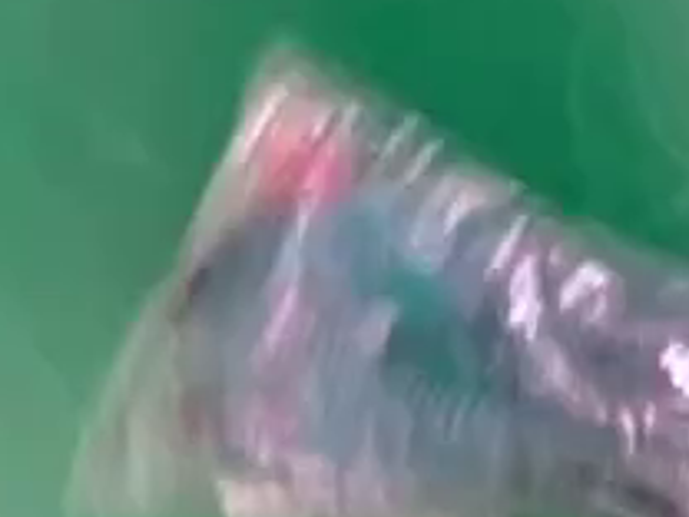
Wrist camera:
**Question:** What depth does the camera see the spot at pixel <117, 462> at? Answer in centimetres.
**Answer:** It's 10.8 cm away.

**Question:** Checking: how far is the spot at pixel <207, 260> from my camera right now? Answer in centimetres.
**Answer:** The depth is 9.8 cm.

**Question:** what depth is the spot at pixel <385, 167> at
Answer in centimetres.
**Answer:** Around 9.4 cm.

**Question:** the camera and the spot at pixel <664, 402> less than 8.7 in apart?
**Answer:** Yep

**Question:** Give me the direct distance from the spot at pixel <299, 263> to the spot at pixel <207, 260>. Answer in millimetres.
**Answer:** Best guess: 8 mm.

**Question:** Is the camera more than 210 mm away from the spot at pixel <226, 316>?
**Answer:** Nope

